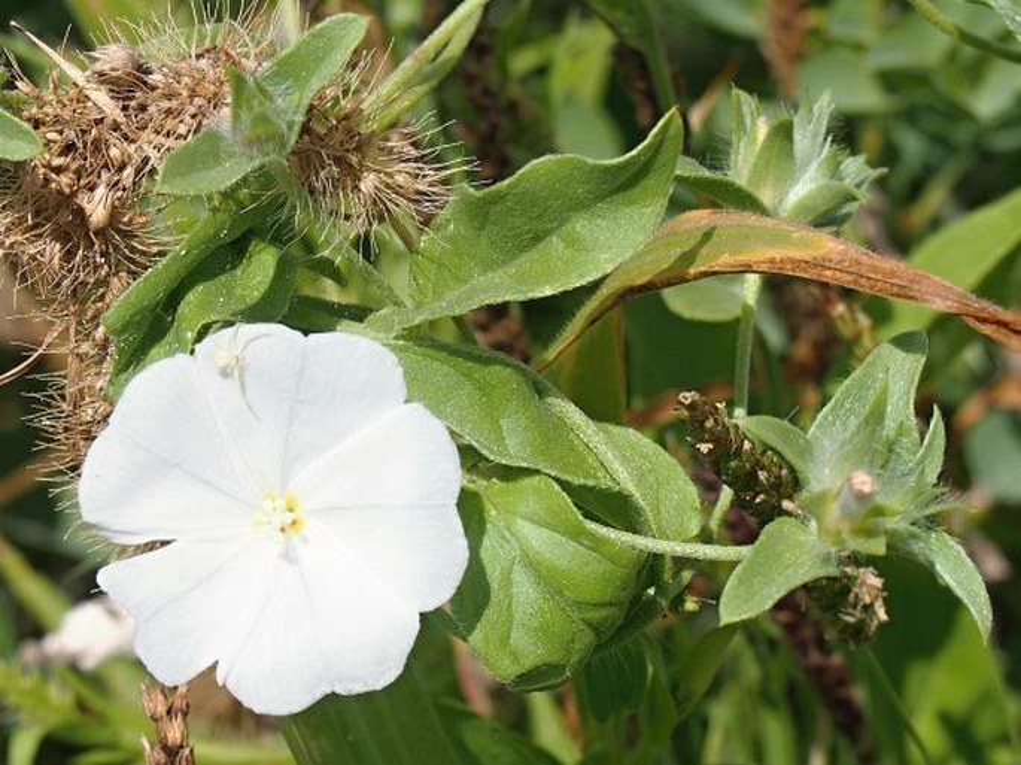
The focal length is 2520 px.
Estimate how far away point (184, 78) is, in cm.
16.9
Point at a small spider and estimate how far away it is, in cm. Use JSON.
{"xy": [234, 361], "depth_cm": 16.0}
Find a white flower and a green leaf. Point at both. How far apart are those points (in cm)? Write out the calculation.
White flower: at (276, 515), depth ≈ 16.2 cm
Green leaf: at (541, 231), depth ≈ 17.1 cm
Gap across the image ≈ 2.5 cm
Depth gap = 17.1 - 16.2 = 0.9 cm
Total distance = sqrt(gap across the image^2 + depth gap^2) = sqrt(2.5^2 + 0.9^2) = 2.7 cm
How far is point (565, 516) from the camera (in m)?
0.164
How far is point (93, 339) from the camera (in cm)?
17.4
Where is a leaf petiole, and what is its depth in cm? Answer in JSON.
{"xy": [671, 546], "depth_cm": 16.3}
